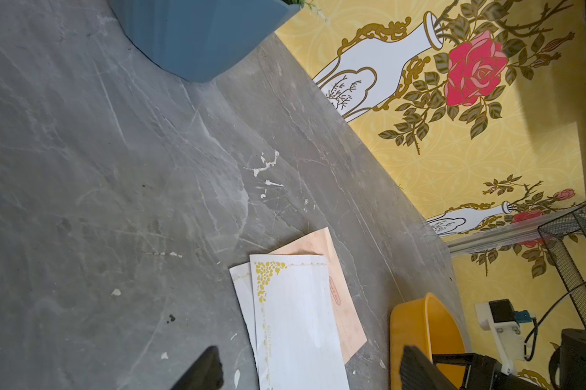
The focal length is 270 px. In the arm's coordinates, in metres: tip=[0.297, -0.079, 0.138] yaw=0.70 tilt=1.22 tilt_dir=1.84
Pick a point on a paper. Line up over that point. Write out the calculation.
Paper: at (302, 370)
Spot straight below the gripper: (155, 370)
Offset right in the image ≈ 0.125 m
Offset up in the image ≈ 0.003 m
Image right, in the arm's axes = (cos(yaw), sin(yaw)) = (cos(0.70), sin(0.70)) = (0.765, 0.644)
Image up, in the arm's axes = (-sin(yaw), cos(yaw)) = (-0.644, 0.765)
Move = offset right * image right + offset up * image up = 0.125 * (0.765, 0.644) + 0.003 * (-0.644, 0.765) = (0.094, 0.083) m
New position = tip + move = (0.297, -0.079) + (0.094, 0.083) = (0.391, 0.004) m
Length of the move = sqrt(0.094^2 + 0.083^2) = 0.125 m
Lined up before moving (within 0.02 m)? 0.125 >= 0.02, so no
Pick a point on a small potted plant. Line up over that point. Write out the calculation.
Small potted plant: at (196, 24)
Spot straight below the gripper: (155, 370)
Offset right in the image ≈ -0.060 m, after correcting for the viewing angle (in raw pixels, the point is right of the landing spot)
Offset up in the image ≈ 0.206 m
Image right, in the arm's axes = (cos(yaw), sin(yaw)) = (cos(0.70), sin(0.70)) = (0.765, 0.644)
Image up, in the arm's axes = (-sin(yaw), cos(yaw)) = (-0.644, 0.765)
Move = offset right * image right + offset up * image up = -0.060 * (0.765, 0.644) + 0.206 * (-0.644, 0.765) = (-0.179, 0.119) m
New position = tip + move = (0.297, -0.079) + (-0.179, 0.119) = (0.118, 0.040) m
Length of the move = sqrt((-0.179)^2 + 0.119^2) = 0.215 m
Lined up before moving (within 0.02 m)? 0.215 >= 0.02, so no
